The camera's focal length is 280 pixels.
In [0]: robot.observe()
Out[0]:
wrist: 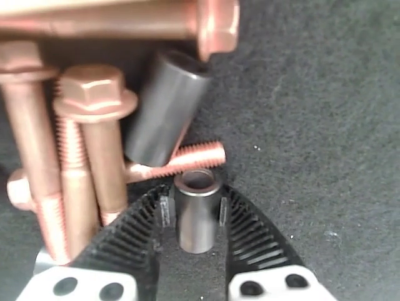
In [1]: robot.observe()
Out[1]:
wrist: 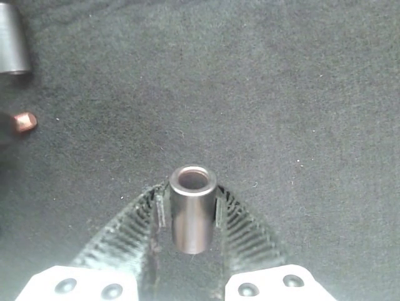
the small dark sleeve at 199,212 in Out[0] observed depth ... 12cm.
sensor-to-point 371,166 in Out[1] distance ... 17cm.
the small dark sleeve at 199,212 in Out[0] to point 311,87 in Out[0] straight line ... 7cm.
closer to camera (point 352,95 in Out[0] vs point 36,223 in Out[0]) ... Point 352,95 in Out[0].
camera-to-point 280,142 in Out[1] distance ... 17cm.
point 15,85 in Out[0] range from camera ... 9cm.
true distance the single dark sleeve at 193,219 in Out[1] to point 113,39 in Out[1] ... 11cm.
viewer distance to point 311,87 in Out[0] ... 11cm.
